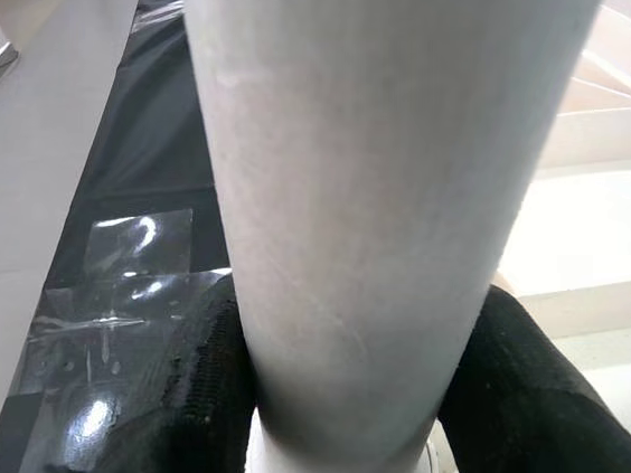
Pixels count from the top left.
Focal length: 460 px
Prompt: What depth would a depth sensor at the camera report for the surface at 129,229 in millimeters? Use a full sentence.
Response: The surface at 129,229 is at a depth of 269 mm.

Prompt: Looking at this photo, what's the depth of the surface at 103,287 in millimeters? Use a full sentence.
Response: The camera depth at the surface at 103,287 is 240 mm.

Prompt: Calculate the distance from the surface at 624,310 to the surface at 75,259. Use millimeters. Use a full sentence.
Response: A straight line from the surface at 624,310 to the surface at 75,259 would be 273 mm long.

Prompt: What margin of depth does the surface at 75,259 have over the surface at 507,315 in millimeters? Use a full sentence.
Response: The range offset of the surface at 75,259 beyond the surface at 507,315 is 188 mm.

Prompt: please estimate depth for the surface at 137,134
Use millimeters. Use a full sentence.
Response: In this image, the depth of the surface at 137,134 is roughly 342 mm.

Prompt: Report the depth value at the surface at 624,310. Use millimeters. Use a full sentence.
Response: The surface at 624,310 appears at a camera distance of 183 mm.

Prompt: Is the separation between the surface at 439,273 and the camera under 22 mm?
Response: no

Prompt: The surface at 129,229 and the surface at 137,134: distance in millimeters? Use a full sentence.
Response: A string stretched from the surface at 129,229 to the surface at 137,134 would measure 107 mm.

